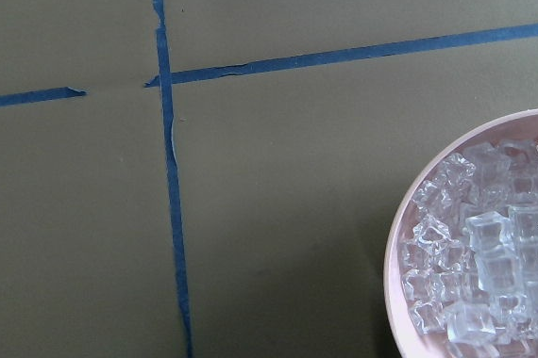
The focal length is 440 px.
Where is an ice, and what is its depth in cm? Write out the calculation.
Position in the image: (427, 313)
Opposite edges: (424, 302), (428, 332)
Size in pixels = √((428 - 424)² + (332 - 302)²) = 30 px
Actual size ≈ 2.0 cm
Depth = focal length × actual size / size in pixels = 440 × 2.0 / 30 = 29.3 cm
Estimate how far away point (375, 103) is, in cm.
36.1
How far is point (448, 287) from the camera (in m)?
0.30
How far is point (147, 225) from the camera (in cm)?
37.8
